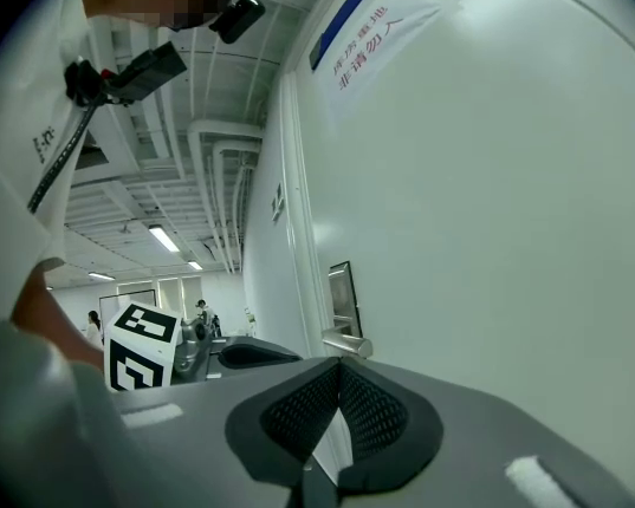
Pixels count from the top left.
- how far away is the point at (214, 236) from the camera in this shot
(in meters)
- 2.791 m.
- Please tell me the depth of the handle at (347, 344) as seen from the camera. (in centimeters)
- 22.1 cm.
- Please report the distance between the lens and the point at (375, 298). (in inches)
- 9.8 in.
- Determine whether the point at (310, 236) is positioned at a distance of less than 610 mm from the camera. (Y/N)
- Y.
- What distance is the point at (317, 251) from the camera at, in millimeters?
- 422 mm.
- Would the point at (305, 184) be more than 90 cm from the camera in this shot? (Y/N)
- N.
